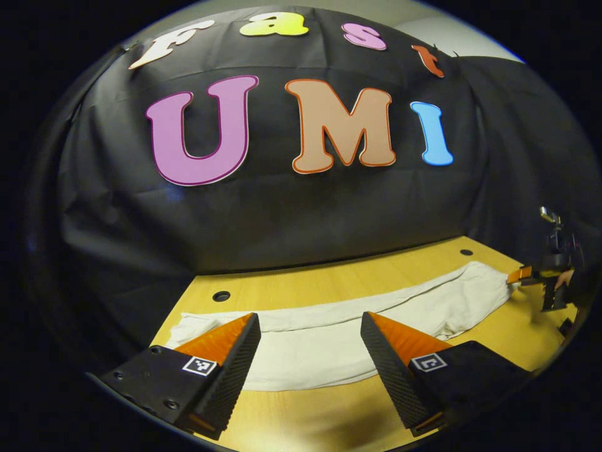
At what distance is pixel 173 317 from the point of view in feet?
1.281

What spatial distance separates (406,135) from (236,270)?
72.0 cm

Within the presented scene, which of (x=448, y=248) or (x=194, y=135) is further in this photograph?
(x=448, y=248)

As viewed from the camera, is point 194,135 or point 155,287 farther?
point 155,287

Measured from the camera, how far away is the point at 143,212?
17.05 inches

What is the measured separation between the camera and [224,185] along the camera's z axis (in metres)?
0.467

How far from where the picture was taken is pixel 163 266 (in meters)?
0.510

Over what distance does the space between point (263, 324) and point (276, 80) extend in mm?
665

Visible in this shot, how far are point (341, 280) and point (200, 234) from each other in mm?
415

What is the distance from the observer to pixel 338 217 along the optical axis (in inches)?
21.96

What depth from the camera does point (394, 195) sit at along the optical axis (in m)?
0.561

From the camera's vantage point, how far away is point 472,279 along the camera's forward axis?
374 mm

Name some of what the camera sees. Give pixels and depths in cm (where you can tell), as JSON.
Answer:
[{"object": "yellow wood-grain table", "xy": [310, 408]}, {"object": "cream-white cotton trousers", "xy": [322, 339], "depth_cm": 30.6}]

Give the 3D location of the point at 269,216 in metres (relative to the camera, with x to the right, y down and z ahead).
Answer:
(-0.082, -0.027, 0.523)

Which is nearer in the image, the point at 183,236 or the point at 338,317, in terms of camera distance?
the point at 338,317

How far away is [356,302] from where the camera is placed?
0.410 metres

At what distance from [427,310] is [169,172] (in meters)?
0.701

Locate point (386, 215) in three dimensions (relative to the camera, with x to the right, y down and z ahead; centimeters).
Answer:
(26.4, -3.9, 58.0)
